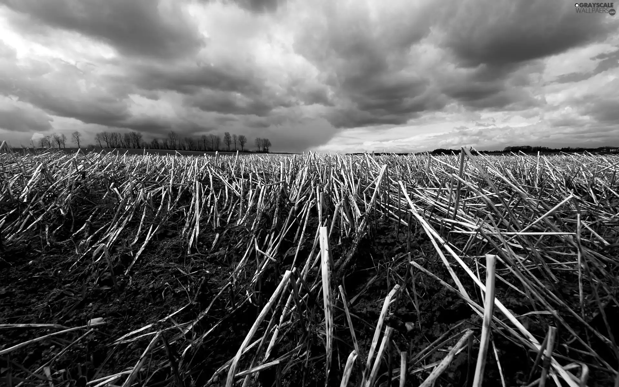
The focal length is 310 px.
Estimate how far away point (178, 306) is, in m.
0.481
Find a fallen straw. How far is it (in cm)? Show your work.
Location: (327, 295)
Edge pixels: (324, 227), (327, 379)
Apparent size = √((327 - 324)² + (379 - 227)²) = 152 px
Physical size ≈ 19.0 cm
Distance = focal length · physical size / apparent size = 310 · 19.0 / 152 = 38.8 cm
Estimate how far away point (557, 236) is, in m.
0.544
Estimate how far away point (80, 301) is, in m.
0.479
